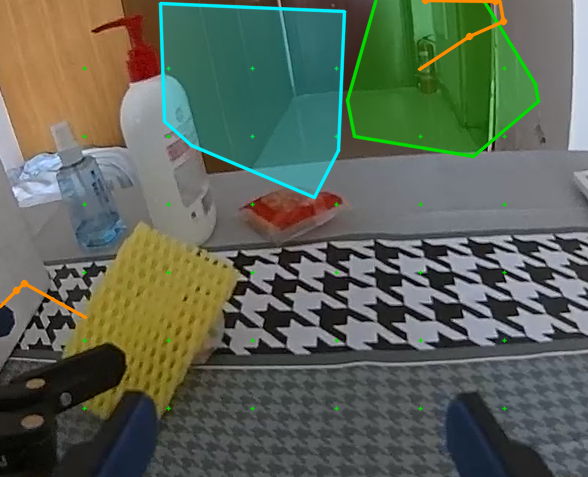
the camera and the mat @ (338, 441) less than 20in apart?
yes
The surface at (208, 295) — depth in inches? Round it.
10in
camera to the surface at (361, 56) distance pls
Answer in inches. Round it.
141in
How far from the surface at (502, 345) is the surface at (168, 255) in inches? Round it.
8in
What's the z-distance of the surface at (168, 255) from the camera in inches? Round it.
10in
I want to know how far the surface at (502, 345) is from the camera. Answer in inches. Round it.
9in
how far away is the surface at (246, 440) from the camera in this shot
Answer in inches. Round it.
9in
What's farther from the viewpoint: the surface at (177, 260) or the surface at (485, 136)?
the surface at (485, 136)
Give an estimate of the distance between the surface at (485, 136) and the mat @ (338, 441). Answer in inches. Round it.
104in
